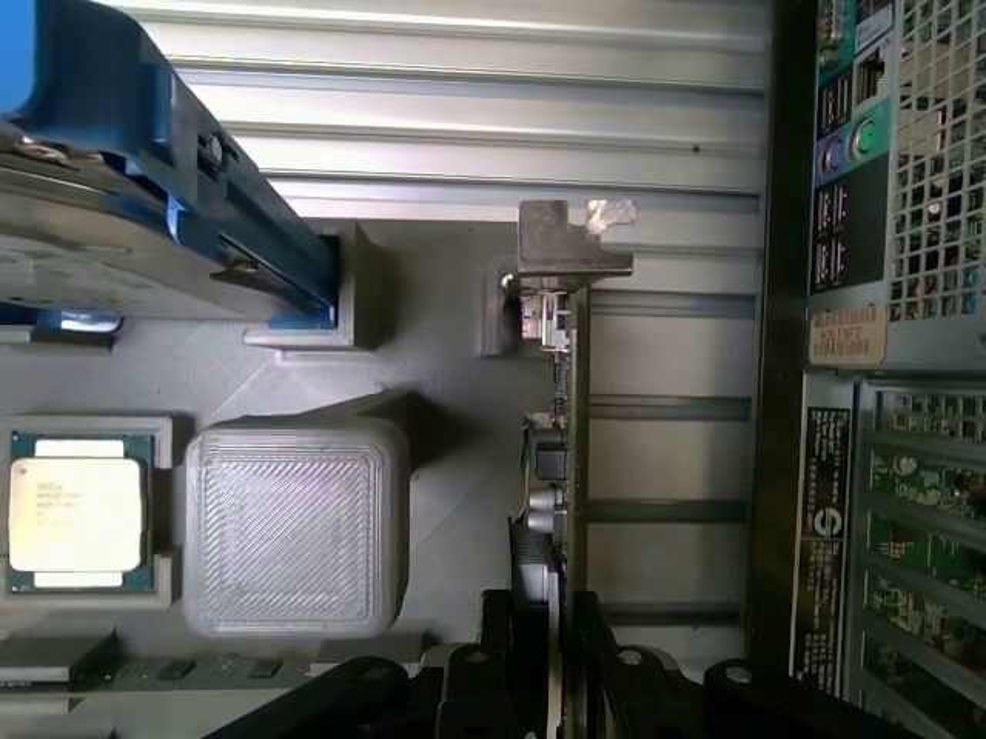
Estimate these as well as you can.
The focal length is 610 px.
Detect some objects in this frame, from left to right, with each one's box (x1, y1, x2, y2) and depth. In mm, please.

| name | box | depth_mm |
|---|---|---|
| blue hard drive caddy | [0, 0, 339, 331] | 82 |
| CPU processor | [8, 433, 154, 594] | 199 |

